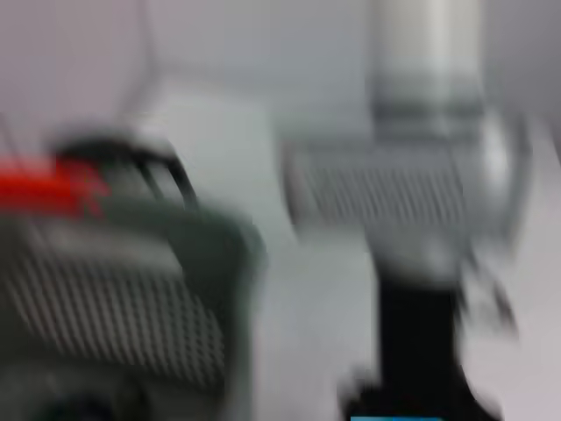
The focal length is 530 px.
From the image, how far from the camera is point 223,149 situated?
2.330 feet

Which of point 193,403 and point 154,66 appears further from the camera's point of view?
point 154,66

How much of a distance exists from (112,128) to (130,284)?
39.4 cm

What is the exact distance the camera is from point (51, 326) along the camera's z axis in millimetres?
430

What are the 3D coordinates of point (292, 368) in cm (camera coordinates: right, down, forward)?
(1.5, 13.4, 46.4)

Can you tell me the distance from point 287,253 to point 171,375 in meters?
0.184

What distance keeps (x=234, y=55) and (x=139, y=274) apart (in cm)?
50.1

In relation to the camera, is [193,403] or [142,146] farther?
[142,146]

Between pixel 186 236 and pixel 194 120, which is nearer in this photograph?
pixel 186 236

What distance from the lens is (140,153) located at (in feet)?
1.656

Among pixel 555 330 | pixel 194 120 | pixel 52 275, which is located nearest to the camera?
pixel 52 275

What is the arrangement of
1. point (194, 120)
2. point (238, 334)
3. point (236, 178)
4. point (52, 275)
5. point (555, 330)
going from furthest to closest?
point (194, 120) > point (236, 178) > point (555, 330) > point (52, 275) > point (238, 334)

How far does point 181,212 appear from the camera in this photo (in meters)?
0.331

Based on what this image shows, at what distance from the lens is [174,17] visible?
2.570 ft

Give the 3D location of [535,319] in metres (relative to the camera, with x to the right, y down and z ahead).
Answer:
(0.244, 0.099, 0.506)

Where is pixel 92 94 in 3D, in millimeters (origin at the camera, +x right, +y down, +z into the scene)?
(-226, -148, 665)

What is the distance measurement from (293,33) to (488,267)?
41.9 cm

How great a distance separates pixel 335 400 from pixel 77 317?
0.714ft

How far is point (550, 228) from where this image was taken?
60.1cm

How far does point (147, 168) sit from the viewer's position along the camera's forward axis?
50.5 cm

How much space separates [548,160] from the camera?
0.698 metres

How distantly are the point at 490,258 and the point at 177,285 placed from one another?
0.349m

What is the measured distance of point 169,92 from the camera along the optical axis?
32.62 inches
